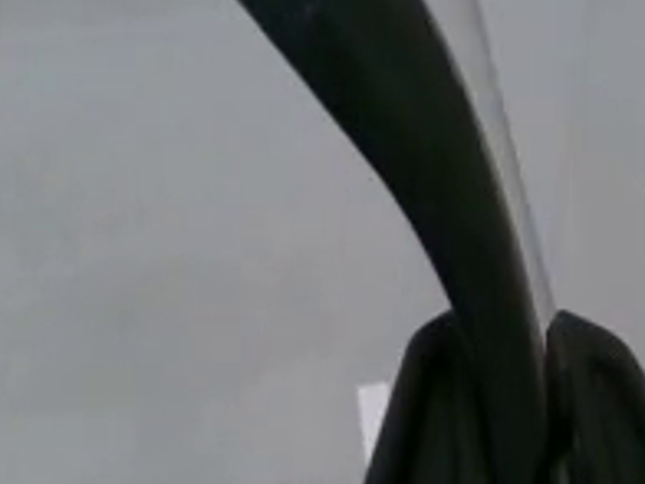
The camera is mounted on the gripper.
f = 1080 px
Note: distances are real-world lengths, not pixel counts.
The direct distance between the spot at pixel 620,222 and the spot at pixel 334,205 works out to 0.55 metres.
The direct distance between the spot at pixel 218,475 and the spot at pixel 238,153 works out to 0.48 metres.
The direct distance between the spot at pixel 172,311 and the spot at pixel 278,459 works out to 0.25 metres.
